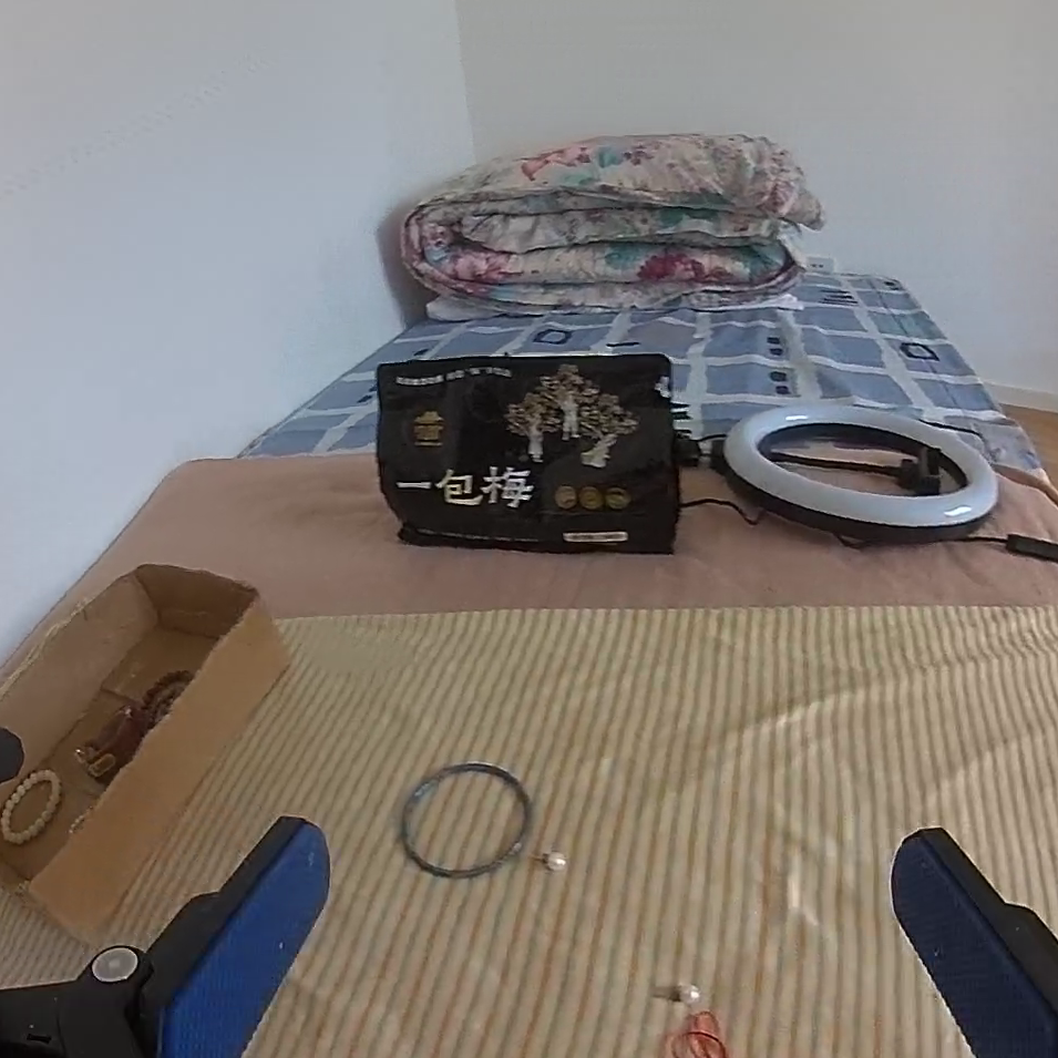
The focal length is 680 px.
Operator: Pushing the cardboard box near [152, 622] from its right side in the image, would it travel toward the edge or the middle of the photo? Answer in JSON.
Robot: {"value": "the edge"}
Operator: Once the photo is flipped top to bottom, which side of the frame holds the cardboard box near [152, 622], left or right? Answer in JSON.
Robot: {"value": "left"}
